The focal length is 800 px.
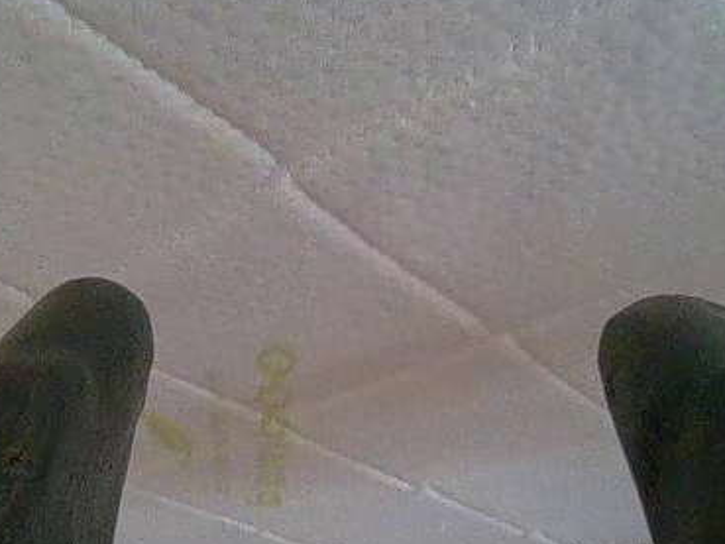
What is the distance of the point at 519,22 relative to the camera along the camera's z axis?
154 mm

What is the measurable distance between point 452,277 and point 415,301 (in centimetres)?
1.6

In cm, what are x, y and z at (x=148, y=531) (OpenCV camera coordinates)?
(-11.6, 14.1, 42.8)

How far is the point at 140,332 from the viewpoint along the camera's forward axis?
0.097 meters

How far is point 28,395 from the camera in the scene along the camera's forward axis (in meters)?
0.071

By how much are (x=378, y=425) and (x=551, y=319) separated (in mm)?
96

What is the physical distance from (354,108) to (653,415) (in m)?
0.101

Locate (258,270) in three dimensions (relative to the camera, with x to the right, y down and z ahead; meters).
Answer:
(-0.029, -0.001, 0.221)

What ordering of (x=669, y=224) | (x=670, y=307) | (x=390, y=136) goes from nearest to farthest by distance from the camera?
1. (x=670, y=307)
2. (x=390, y=136)
3. (x=669, y=224)

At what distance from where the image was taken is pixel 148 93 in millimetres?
167

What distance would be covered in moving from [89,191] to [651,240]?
0.143 m

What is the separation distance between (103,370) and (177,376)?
198 millimetres

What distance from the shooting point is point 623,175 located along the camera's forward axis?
0.190 m

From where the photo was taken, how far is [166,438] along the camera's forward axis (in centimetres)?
32.2

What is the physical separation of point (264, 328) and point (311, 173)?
0.075 metres

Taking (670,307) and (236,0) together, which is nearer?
(670,307)

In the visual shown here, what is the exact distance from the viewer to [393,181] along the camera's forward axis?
0.625 ft

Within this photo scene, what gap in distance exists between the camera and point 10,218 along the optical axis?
20.1 cm

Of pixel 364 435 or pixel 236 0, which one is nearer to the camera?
pixel 236 0

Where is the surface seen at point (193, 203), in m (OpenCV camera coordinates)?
(-0.042, -0.017, 0.197)

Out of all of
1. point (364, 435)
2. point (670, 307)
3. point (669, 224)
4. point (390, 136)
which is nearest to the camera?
point (670, 307)

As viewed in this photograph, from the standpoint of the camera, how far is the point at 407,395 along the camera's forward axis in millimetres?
288
